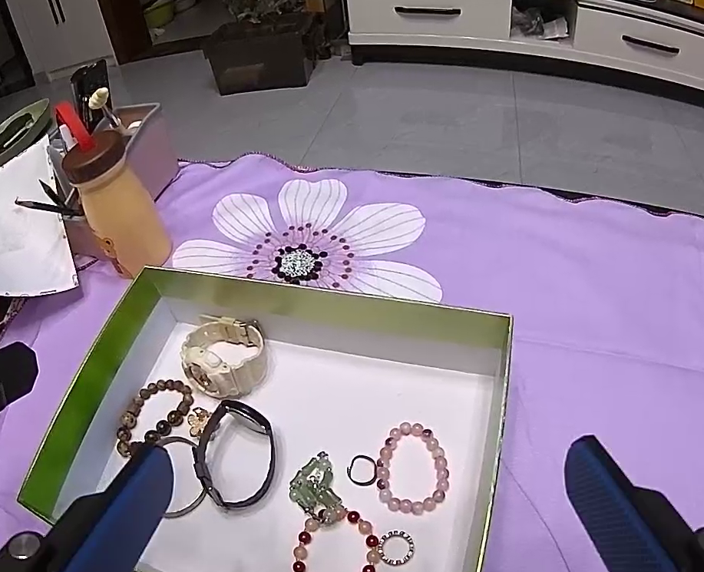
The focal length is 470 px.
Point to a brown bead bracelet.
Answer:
[154,413]

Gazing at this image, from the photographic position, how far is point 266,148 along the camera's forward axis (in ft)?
4.64

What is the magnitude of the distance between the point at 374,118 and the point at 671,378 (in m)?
1.33

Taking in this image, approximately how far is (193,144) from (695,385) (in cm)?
155.6

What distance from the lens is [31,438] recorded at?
334 millimetres

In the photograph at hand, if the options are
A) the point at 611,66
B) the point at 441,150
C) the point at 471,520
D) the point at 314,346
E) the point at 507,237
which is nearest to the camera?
the point at 471,520

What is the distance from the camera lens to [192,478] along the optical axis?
0.995 ft

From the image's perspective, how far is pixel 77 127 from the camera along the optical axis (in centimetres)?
35.7

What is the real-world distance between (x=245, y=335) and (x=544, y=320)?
24.2cm

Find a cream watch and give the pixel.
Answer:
(223, 352)

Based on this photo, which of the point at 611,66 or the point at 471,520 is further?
the point at 611,66

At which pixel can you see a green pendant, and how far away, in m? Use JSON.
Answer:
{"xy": [314, 486], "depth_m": 0.287}

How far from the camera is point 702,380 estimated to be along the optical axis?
30.3 centimetres

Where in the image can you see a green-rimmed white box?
(494,424)

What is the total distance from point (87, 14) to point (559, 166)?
99.10 inches

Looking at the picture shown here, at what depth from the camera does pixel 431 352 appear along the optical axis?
0.33 meters

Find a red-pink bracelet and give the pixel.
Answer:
(335, 559)

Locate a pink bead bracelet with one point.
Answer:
[414, 468]

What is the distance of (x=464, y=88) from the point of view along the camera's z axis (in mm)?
1564

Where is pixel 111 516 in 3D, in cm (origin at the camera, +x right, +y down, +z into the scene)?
(-5.1, 4.7, 8.1)

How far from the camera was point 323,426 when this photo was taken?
32.3cm

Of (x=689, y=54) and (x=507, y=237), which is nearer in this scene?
(x=507, y=237)

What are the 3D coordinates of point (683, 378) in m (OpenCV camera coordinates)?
(0.267, 0.071, 0.307)
